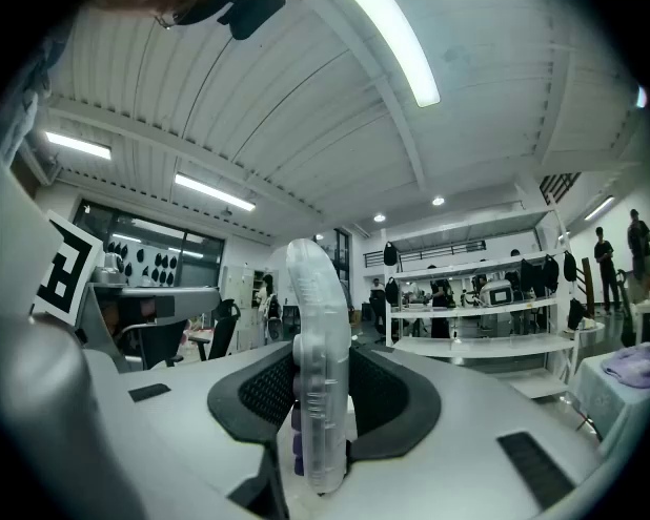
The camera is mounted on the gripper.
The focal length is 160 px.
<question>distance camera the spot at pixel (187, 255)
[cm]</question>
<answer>290.1 cm</answer>
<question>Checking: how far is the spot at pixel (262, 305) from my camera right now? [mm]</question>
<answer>2911 mm</answer>
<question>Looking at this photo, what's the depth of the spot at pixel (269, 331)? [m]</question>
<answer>2.791 m</answer>
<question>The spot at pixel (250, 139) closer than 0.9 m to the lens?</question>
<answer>No</answer>
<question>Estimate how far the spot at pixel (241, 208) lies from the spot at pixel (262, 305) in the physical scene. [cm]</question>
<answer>198.5 cm</answer>
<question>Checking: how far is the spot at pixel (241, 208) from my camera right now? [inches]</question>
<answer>115.2 in</answer>
